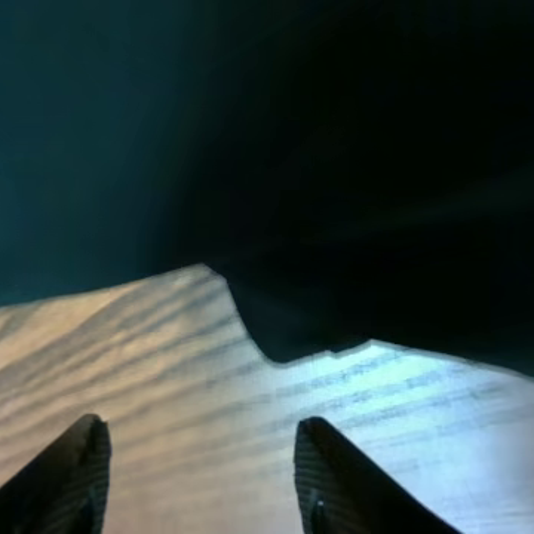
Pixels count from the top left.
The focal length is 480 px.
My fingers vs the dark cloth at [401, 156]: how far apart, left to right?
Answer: Right: 4.3 centimetres.
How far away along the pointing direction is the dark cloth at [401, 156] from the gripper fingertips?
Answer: 3.2 centimetres.
